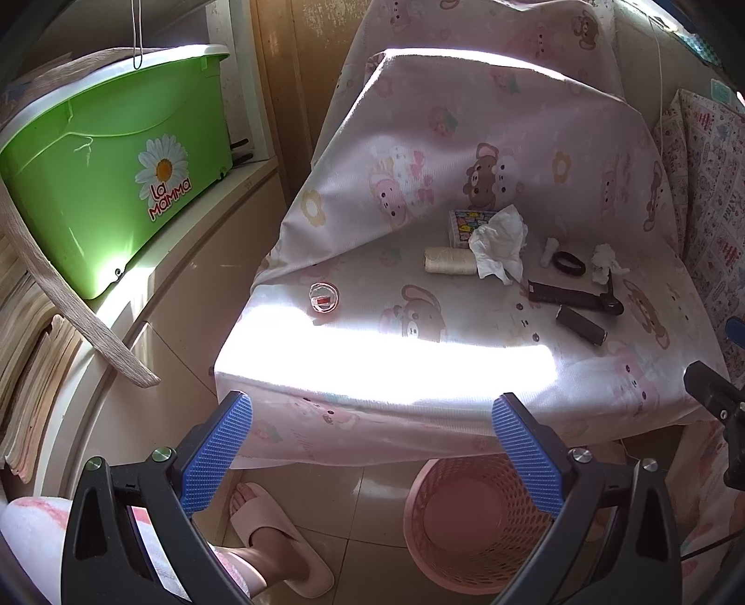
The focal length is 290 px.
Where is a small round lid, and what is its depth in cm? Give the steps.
Pixel: (324, 297)
Endpoints: (309, 297), (339, 297)
Apparent size = 339 − 309 = 30 px
Physical size ≈ 2.6 cm
Distance from the camera = focal length × physical size ÷ apparent size = 290 × 2.6 ÷ 30 = 25.1 cm
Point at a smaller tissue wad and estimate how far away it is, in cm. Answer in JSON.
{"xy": [604, 261], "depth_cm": 23.7}
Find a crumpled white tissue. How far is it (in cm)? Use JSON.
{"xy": [499, 242], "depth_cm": 23.2}
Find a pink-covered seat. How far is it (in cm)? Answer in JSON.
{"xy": [419, 345], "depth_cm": 20.7}
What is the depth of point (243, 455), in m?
0.23
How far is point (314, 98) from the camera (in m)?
0.55
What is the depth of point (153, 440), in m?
0.27
